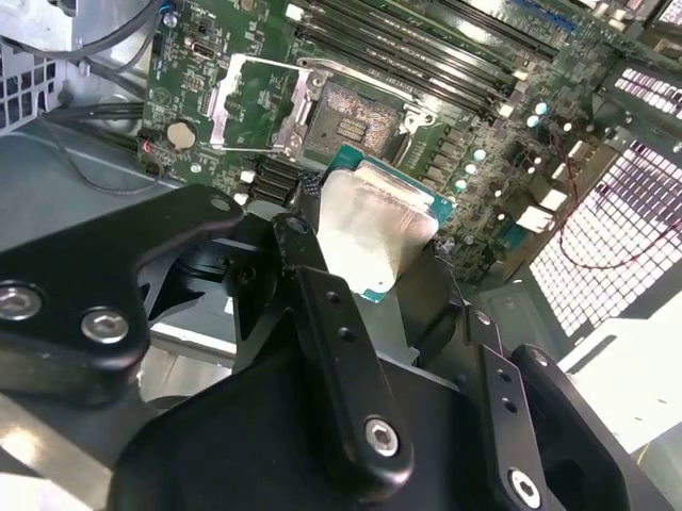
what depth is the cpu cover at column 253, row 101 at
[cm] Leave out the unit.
29.5

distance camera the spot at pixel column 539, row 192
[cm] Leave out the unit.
30.9

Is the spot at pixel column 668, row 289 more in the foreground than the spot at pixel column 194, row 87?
Yes

